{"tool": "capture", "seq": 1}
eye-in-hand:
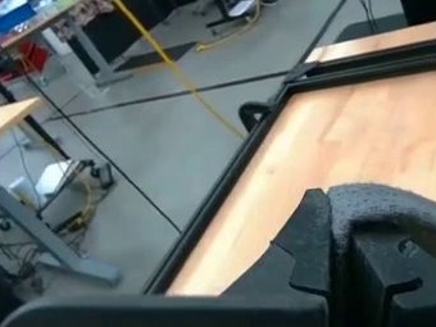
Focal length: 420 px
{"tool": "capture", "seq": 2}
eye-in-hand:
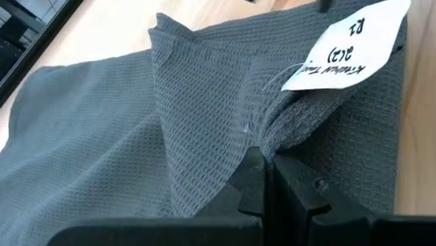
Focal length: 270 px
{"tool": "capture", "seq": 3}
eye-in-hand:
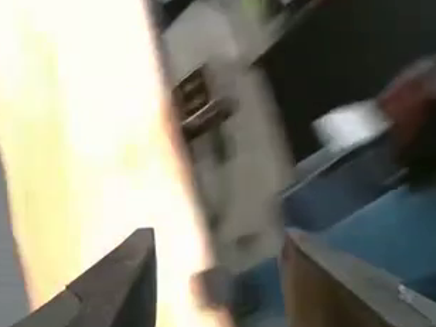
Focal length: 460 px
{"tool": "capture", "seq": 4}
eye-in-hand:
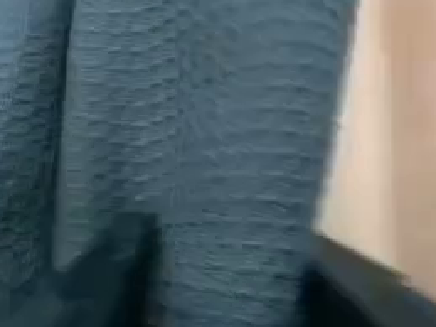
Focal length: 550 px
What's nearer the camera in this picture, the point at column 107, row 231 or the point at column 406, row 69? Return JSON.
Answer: {"estimate": "point at column 107, row 231"}
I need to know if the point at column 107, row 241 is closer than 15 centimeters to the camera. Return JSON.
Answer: {"estimate": true}
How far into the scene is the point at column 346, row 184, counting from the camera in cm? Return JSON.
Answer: {"estimate_cm": 14}
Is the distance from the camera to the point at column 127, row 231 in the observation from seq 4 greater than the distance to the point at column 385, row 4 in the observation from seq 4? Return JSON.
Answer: {"estimate": false}
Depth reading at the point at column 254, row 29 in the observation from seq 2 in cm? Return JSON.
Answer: {"estimate_cm": 21}
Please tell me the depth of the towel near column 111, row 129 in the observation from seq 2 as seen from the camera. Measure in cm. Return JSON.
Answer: {"estimate_cm": 26}
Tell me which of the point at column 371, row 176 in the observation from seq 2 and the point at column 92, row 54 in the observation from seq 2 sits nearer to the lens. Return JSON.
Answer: {"estimate": "point at column 371, row 176 in the observation from seq 2"}
